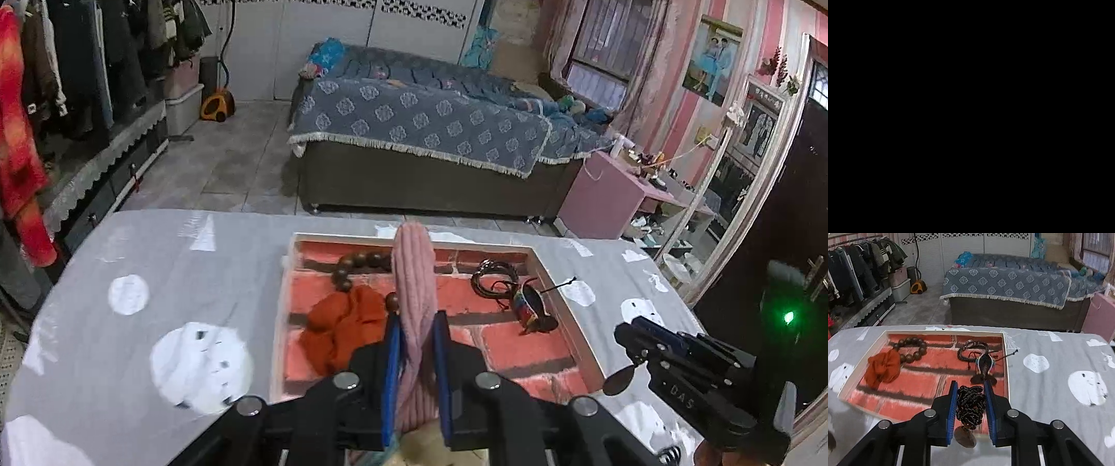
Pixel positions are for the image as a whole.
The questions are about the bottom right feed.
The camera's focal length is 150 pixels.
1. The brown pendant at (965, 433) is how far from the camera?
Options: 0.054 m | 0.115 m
0.115 m
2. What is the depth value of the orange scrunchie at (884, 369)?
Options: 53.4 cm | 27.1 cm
27.1 cm
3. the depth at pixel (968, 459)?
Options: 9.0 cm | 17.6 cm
17.6 cm
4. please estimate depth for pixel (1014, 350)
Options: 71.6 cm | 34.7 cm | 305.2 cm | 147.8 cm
34.7 cm
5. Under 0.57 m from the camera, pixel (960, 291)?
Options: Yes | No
No
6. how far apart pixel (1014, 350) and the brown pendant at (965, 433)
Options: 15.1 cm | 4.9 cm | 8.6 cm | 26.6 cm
26.6 cm
